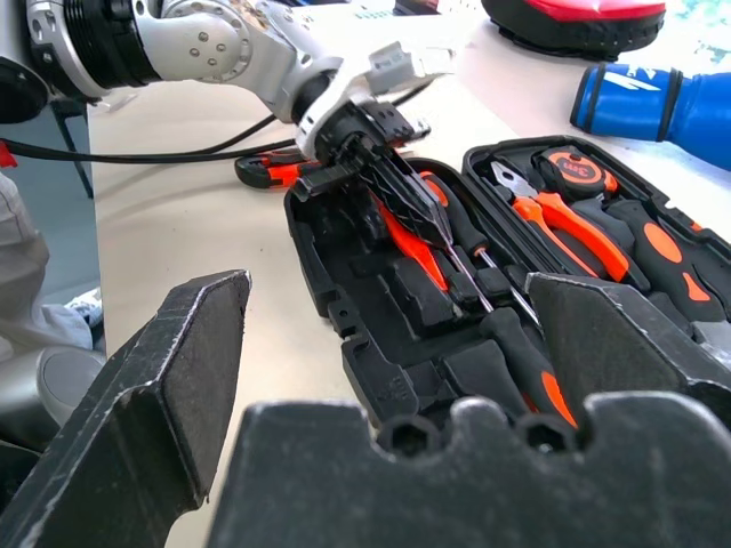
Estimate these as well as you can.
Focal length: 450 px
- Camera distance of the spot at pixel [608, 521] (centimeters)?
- 4.3 cm
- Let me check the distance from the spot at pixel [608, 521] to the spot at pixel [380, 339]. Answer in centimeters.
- 20.3 cm
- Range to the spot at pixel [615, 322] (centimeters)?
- 7.1 cm
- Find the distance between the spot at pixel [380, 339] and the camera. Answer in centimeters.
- 24.5 cm
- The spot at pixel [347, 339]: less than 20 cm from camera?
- No
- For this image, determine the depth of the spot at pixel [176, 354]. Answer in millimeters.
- 63 mm
